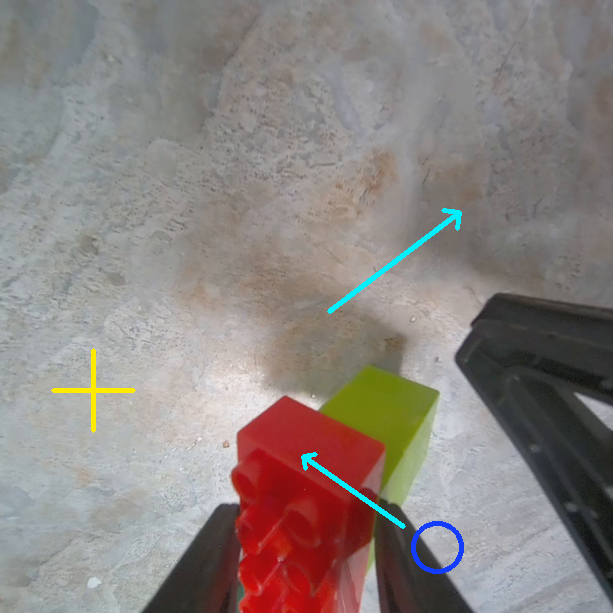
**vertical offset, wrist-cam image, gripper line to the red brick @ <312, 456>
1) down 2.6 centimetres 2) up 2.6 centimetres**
2

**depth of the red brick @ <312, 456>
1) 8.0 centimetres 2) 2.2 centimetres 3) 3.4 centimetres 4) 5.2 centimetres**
1

